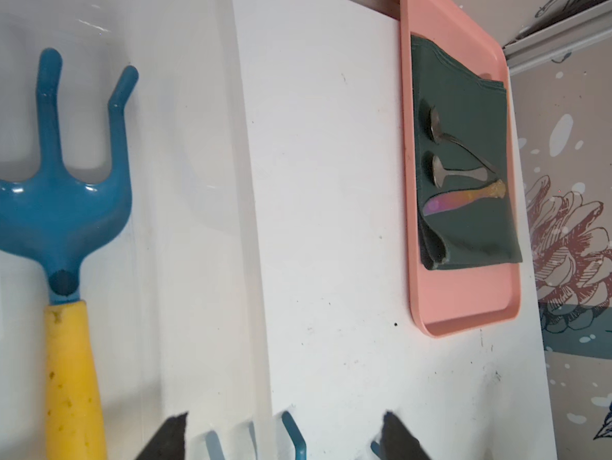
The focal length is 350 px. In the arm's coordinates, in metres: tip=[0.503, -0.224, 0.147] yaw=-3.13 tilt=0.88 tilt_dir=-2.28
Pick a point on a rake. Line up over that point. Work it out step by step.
Rake: pixel (46, 209)
Spot straight below the gripper: (140, 356)
Error right in the image ≈ -0.051 m
Error up in the image ≈ 0.071 m
Image right, in the arm's axes = (cos(yaw), sin(yaw)) = (cos(-3.13), sin(-3.13)) = (-1.000, -0.012)
Image up, in the arm's axes = (-sin(yaw), cos(yaw)) = (0.012, -1.000)
Move = error right * image right + error up * image up = -0.051 * (-1.000, -0.012) + 0.071 * (0.012, -1.000) = (0.052, -0.070) m
Target = tip + move = (0.503, -0.224) + (0.052, -0.070) = (0.555, -0.294) m
Length of the move = sqrt(0.052^2 + (-0.070)^2) = 0.087 m
Lined up to begin with (within 0.02 m)? 0.087 >= 0.02, so no
